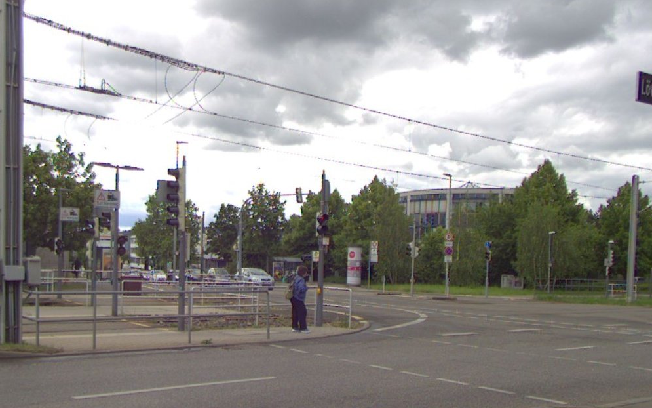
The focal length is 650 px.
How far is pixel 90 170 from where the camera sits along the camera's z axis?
32122mm

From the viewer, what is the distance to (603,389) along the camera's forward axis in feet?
28.6

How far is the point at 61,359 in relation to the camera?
29.7 feet

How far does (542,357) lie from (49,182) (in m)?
25.7

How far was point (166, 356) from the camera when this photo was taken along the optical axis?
9.87 m

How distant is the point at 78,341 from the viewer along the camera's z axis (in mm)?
10918

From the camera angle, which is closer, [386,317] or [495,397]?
[495,397]

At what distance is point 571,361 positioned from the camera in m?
11.4

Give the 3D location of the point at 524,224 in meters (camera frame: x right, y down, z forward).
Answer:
(16.85, 1.85, 59.94)

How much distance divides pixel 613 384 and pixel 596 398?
129cm

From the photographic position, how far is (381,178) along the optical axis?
65.0m

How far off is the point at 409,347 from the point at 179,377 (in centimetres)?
550

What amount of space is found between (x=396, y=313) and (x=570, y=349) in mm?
9309

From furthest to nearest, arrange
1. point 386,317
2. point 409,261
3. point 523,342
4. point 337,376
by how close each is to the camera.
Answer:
point 409,261, point 386,317, point 523,342, point 337,376

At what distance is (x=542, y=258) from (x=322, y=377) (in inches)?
2068

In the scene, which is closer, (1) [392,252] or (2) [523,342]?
(2) [523,342]

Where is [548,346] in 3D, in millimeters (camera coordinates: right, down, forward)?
(4381, 2765, 13652)

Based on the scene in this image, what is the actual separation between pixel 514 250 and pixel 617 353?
47.7 metres

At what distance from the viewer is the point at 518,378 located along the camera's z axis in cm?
943

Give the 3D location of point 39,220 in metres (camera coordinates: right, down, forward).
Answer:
(-13.80, 0.66, 29.53)

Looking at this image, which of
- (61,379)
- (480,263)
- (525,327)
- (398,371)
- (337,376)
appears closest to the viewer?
(61,379)

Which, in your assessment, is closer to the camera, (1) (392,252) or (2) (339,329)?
(2) (339,329)

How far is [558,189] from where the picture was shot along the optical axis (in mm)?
71420
